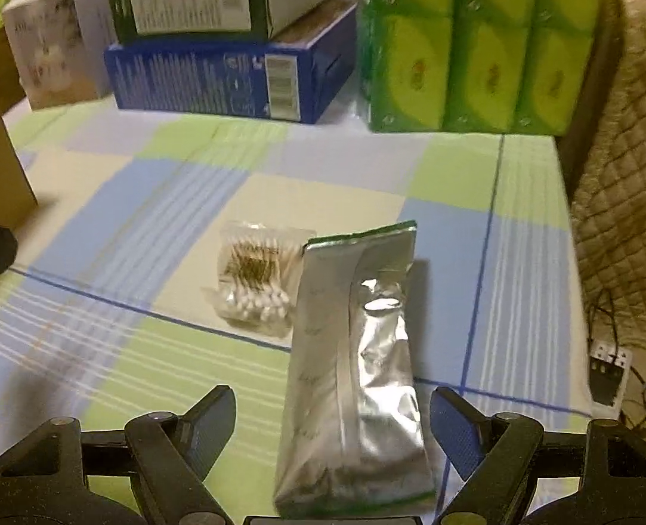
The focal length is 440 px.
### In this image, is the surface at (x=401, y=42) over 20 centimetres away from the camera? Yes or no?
Yes.

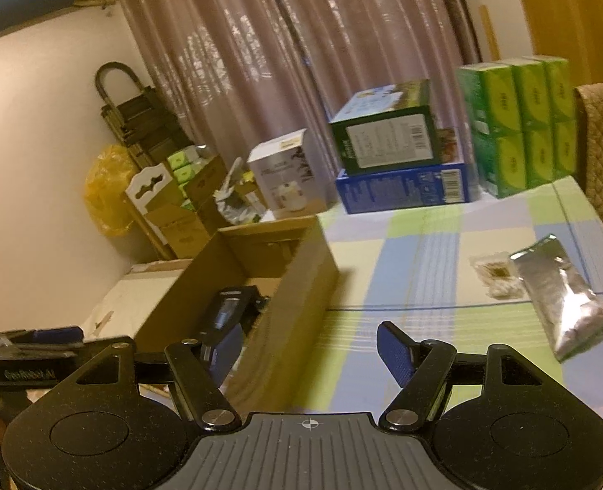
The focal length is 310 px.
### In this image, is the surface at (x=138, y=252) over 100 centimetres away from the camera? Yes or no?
Yes.

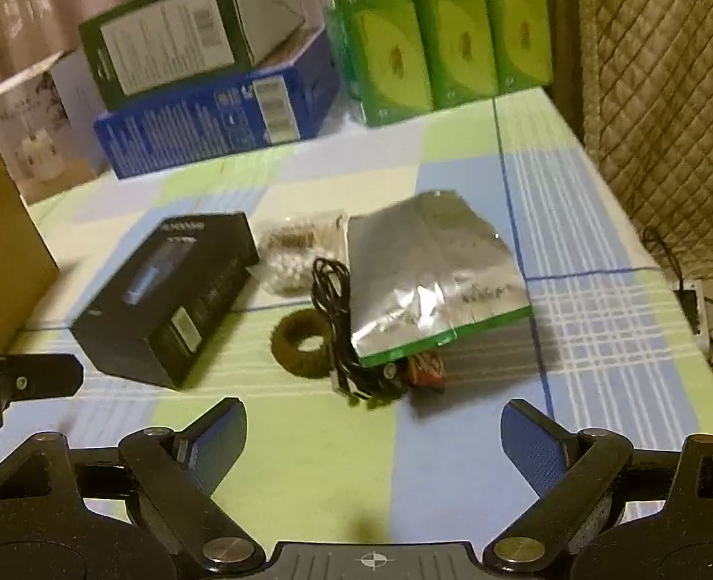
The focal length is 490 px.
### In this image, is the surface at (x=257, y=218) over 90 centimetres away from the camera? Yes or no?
No.

